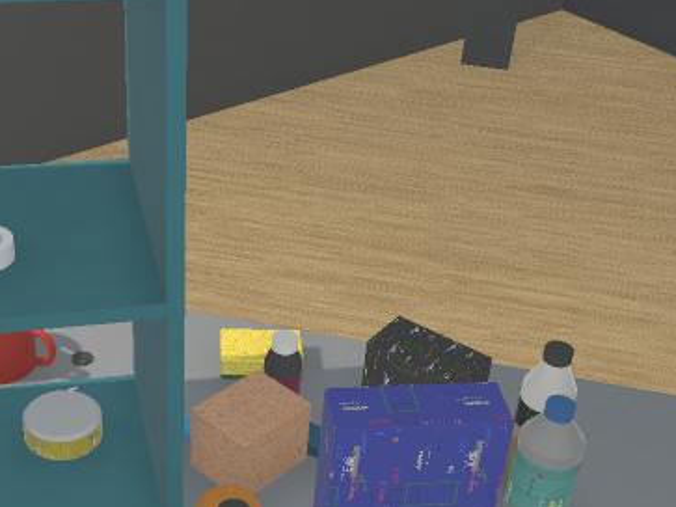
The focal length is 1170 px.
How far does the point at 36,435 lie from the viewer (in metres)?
1.21

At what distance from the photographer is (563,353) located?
1.22 metres

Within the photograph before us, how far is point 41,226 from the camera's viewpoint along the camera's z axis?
3.562 feet

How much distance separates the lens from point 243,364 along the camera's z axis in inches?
54.42

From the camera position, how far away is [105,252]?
105.7cm

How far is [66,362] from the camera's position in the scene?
139.5 cm

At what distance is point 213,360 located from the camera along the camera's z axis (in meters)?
1.42

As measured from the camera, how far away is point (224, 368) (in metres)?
1.38

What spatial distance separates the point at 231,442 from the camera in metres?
1.19
